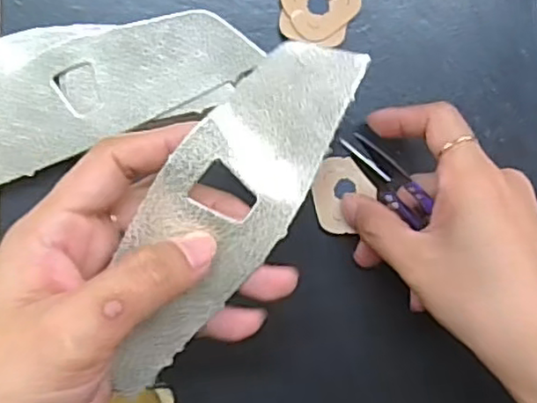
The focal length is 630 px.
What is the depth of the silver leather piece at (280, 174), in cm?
24.1
